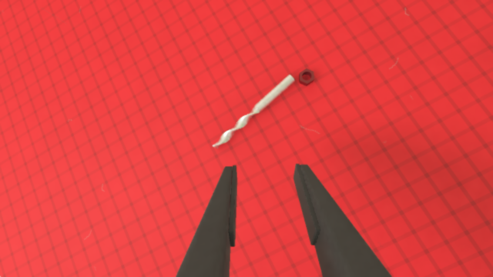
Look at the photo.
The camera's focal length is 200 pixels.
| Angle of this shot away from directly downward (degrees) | 11° |
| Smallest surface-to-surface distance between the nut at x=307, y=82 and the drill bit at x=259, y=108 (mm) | 4 mm |
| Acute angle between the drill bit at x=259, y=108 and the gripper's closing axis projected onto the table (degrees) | 40° |
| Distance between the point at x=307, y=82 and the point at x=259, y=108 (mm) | 49 mm |
